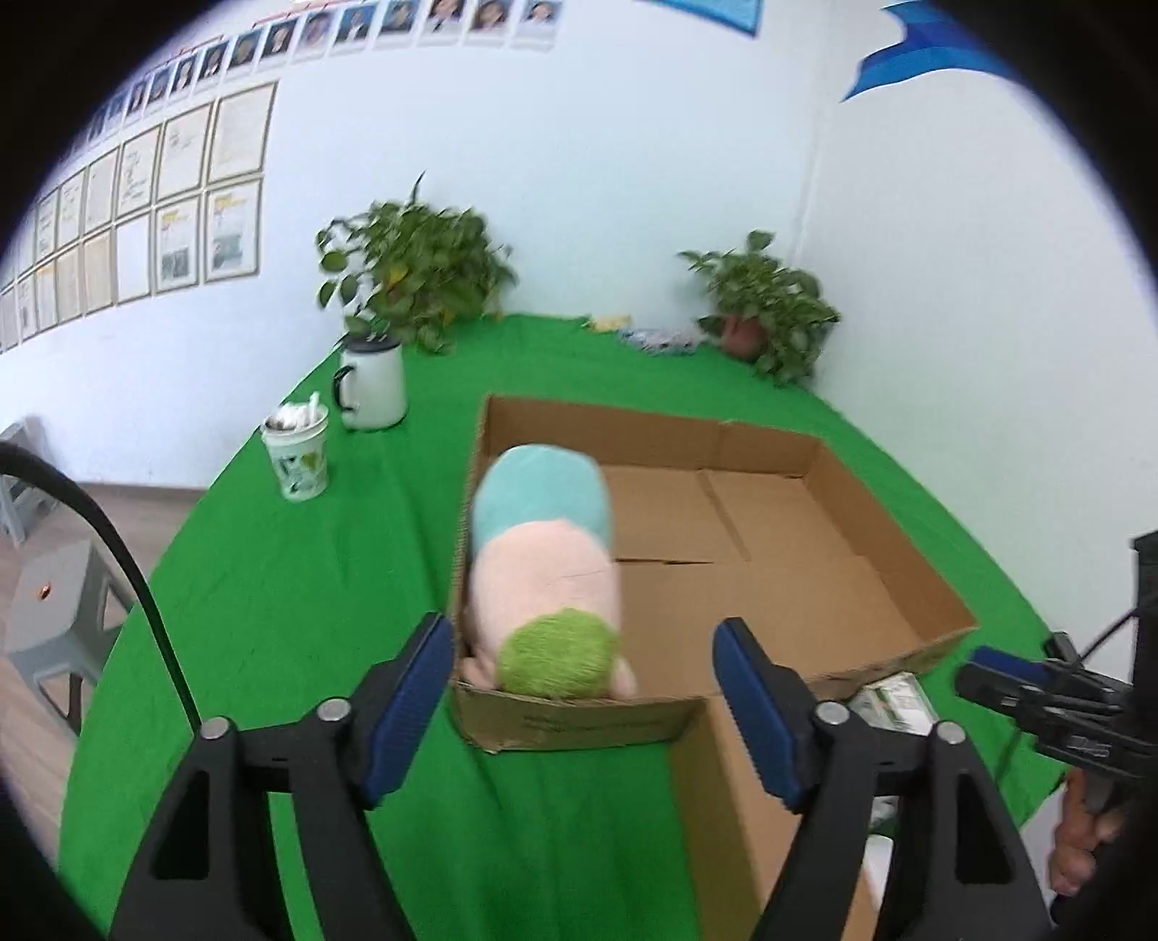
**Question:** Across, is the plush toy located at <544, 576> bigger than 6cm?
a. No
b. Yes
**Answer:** b

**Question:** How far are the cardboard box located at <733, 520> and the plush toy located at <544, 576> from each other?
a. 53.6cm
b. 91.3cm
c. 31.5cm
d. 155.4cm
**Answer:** c

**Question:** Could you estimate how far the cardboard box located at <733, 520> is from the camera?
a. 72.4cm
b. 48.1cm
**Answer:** b

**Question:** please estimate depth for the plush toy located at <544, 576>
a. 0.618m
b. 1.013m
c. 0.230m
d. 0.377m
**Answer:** c

